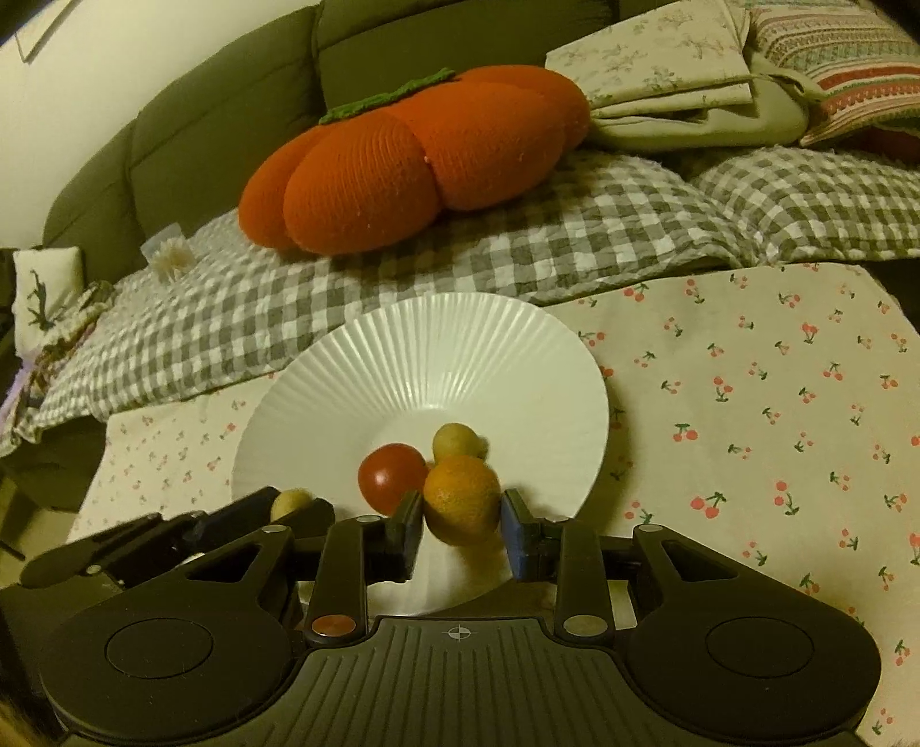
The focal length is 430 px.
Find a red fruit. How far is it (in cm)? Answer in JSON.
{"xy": [394, 470], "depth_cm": 20.3}
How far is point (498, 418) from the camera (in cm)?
23.5
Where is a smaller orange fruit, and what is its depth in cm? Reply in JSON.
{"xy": [461, 491], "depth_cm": 13.1}
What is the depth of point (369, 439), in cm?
25.7
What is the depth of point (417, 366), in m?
0.273
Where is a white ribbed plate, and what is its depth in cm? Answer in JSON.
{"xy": [487, 361], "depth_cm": 25.4}
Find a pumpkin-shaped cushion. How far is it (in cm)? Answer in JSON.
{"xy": [362, 183], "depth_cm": 27.0}
